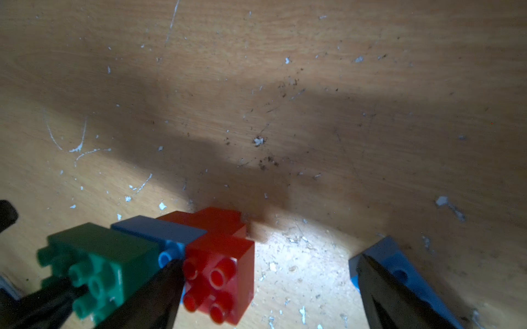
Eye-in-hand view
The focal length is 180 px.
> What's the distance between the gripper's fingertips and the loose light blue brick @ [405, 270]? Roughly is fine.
7 centimetres
